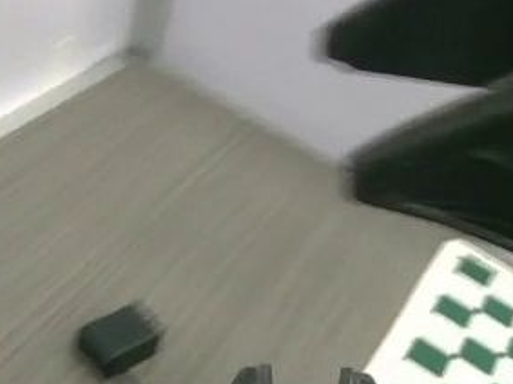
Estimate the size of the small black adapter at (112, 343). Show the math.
Actual span ≈ 5.4 cm
Edge pixels: (85, 358), (156, 322)
Span in pixels = √((156 − 85)² + (358 − 322)²) = 80 px
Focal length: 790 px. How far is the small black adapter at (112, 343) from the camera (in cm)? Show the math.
Distance = focal length × actual span / span in pixels = 790 × 5.4 / 80 = 53.3 cm
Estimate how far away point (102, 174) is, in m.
0.685
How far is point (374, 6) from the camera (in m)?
0.273
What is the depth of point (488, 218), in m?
0.221
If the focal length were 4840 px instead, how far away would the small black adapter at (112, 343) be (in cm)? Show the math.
Distance = focal length × actual span / span in pixels = 4840 × 5.4 / 80 = 326.7 cm
